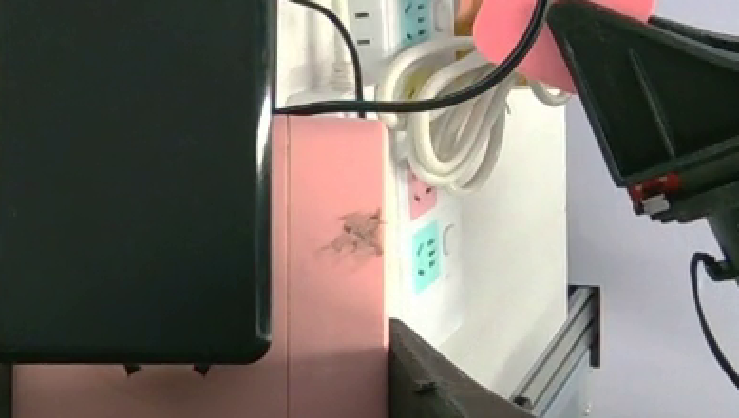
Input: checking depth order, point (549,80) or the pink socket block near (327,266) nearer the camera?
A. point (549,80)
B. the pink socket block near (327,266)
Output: B. the pink socket block near (327,266)
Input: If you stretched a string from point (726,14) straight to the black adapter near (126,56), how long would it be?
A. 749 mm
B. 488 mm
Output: A. 749 mm
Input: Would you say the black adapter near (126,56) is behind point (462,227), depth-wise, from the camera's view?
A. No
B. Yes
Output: A. No
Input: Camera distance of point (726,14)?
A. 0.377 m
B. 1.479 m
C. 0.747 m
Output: C. 0.747 m
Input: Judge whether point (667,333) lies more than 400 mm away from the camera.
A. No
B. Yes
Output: B. Yes
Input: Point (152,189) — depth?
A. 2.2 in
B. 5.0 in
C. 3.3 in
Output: C. 3.3 in
